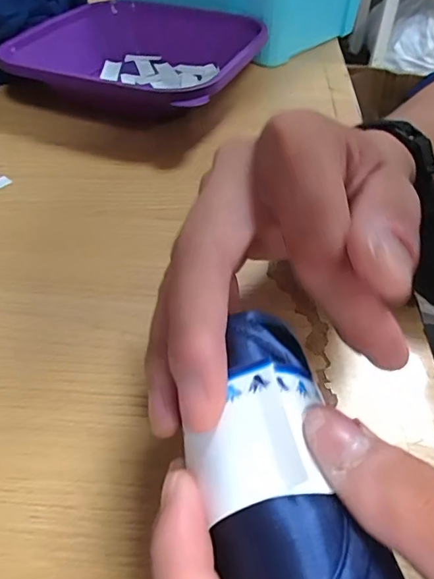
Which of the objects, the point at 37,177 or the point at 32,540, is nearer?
the point at 32,540

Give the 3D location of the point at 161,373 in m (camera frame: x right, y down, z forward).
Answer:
(-0.017, 0.026, 0.145)

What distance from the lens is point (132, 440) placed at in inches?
7.33

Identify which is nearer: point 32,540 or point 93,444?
point 32,540

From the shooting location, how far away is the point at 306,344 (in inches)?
8.67

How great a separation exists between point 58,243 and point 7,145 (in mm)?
127

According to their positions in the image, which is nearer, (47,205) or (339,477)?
(339,477)

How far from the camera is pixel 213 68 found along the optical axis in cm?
43.2

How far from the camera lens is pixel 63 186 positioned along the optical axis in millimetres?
305

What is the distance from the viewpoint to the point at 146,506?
0.556ft

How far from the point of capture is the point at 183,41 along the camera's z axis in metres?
0.439

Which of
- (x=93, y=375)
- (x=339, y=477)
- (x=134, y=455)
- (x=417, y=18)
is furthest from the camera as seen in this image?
(x=417, y=18)

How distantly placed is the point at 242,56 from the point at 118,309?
23.3cm

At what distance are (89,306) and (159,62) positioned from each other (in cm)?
30.8

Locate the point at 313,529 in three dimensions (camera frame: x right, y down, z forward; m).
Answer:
(0.020, 0.050, 0.099)

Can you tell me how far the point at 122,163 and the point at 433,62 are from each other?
6.750 feet

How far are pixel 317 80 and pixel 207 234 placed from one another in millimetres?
364

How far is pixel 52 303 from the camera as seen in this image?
0.235 m

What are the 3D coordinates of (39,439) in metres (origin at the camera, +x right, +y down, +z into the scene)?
(-0.070, 0.059, 0.185)

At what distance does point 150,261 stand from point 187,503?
166 millimetres

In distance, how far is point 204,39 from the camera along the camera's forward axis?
429 millimetres

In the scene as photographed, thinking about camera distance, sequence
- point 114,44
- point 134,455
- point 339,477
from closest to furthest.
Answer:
point 339,477 < point 134,455 < point 114,44

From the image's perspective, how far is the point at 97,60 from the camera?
0.430 metres
